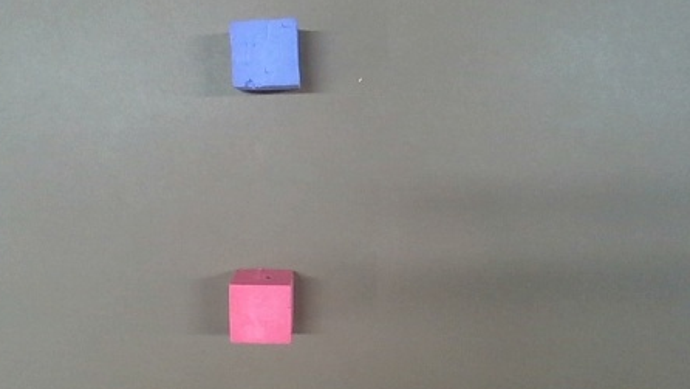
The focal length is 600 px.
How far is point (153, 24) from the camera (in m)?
0.59
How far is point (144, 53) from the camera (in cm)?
60.0
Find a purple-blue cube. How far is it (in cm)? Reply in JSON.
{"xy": [268, 56], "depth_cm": 54.1}
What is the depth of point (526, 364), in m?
0.65
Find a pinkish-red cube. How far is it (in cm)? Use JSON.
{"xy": [262, 307], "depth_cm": 58.0}
